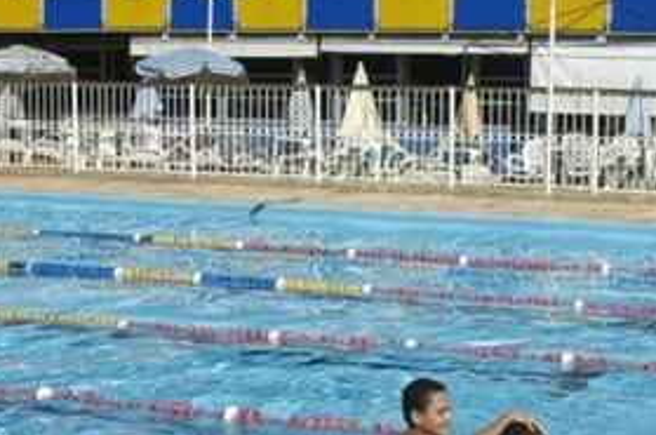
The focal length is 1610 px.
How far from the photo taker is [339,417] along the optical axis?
916 centimetres

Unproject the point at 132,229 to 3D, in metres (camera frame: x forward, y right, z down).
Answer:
(17.67, -2.15, 0.13)

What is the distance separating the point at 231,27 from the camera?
3110cm

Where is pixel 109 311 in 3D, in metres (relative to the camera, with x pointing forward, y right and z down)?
(12.62, -1.72, 0.74)

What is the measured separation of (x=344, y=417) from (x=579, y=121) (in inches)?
638

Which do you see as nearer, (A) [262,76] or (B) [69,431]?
(B) [69,431]

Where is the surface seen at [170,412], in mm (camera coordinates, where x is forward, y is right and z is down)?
(9034, -886, 1097)

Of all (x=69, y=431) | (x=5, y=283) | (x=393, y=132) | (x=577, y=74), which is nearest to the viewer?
(x=69, y=431)

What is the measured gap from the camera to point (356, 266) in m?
14.9

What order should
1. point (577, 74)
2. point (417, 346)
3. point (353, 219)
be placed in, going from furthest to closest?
point (577, 74)
point (353, 219)
point (417, 346)

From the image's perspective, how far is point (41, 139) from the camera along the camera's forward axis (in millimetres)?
22694

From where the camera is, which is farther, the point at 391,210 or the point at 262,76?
the point at 262,76

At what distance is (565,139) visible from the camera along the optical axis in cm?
1953

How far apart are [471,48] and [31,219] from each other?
42.2 feet

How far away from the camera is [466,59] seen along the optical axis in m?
30.4

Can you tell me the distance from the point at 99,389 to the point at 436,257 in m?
5.93

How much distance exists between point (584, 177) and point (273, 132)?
13.8 ft

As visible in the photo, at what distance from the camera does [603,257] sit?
15.5m

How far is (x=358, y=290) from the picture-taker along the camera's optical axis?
13054 mm

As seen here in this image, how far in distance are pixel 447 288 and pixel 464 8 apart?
1671 cm

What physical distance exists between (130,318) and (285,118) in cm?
944

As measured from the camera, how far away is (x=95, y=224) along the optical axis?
1809cm

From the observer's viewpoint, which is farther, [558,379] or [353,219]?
[353,219]
